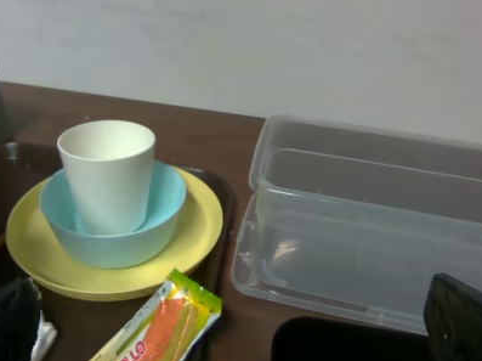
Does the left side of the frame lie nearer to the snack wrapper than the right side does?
yes
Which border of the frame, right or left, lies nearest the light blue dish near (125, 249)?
left
